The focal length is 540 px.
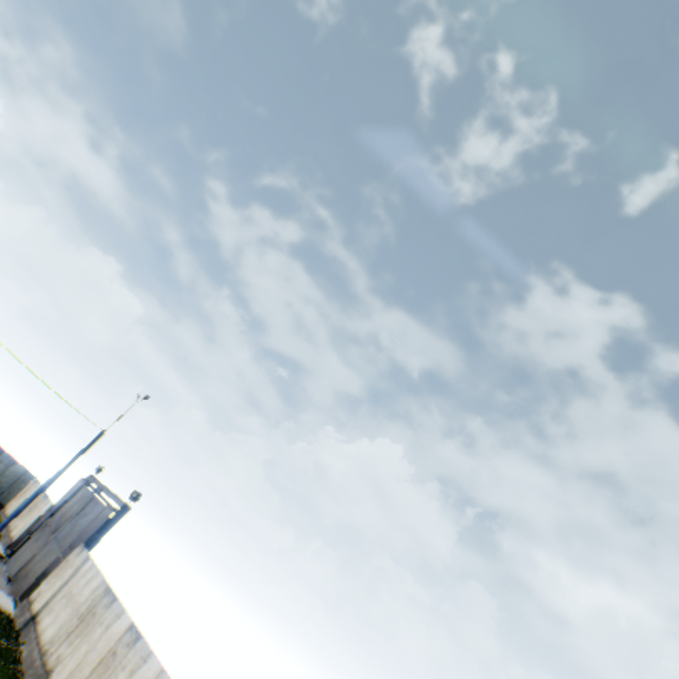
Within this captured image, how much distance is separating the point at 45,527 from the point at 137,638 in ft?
67.8

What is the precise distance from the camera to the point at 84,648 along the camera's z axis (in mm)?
20940

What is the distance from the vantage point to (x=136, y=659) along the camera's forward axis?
18.3 m

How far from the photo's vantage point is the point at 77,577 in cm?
2624

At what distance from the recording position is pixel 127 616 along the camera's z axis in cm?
2065

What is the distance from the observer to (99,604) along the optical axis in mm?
22780

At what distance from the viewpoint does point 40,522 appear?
37.4m

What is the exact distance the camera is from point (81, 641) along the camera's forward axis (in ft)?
70.5

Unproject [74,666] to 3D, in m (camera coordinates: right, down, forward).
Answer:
(-8.83, 10.76, 20.42)

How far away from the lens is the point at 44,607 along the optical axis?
2603 cm

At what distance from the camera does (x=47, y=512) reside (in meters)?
38.2

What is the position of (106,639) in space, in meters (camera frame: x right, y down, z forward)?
(-7.83, 9.95, 20.40)

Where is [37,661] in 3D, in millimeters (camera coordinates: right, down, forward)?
(-11023, 11580, 22405)
